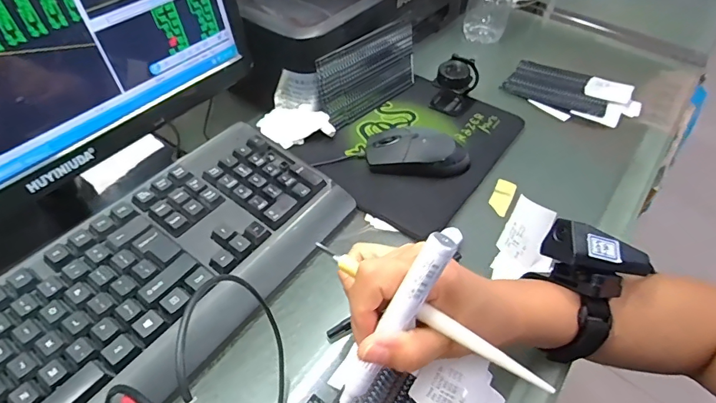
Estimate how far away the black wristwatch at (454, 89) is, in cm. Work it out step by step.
Edge pixels: (463, 57), (444, 113)
Physical span ≈ 7.7 cm
Span in the image = √((463 − 444)² + (113 − 57)²) = 59 px
Focal length ≈ 430 px
Depth = focal length × physical span ÷ span in the image = 430 × 7.7 ÷ 59 = 56.1 cm
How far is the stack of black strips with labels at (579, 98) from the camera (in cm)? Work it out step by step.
Edge pixels: (503, 81), (640, 114)
Physical span ≈ 19.2 cm
Span in the image = √((640 − 503)² + (114 − 81)²) = 141 px
Depth = focal length × physical span ÷ span in the image = 430 × 19.2 ÷ 141 = 58.6 cm
